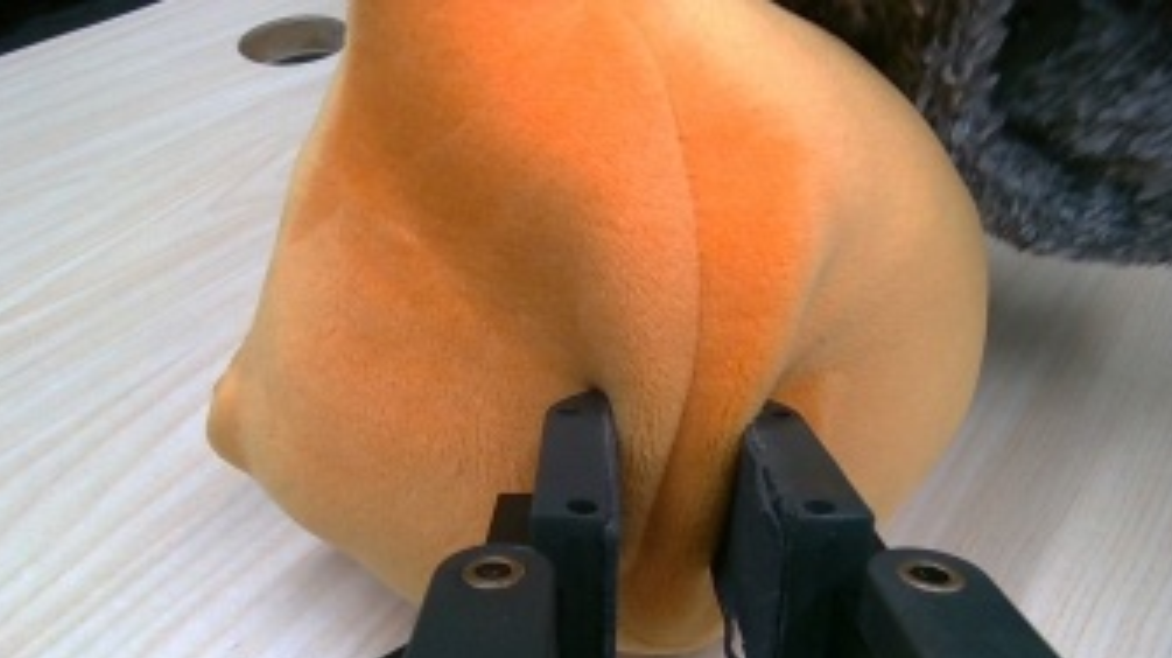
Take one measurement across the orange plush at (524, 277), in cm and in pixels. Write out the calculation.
Actual span ≈ 11.0 cm
Endpoints: (290, 194), (953, 429)
Apparent span = √((953 − 290)² + (429 − 194)²) = 703 px
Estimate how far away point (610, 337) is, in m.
0.091
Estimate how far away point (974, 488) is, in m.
0.188
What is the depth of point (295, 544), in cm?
17.4
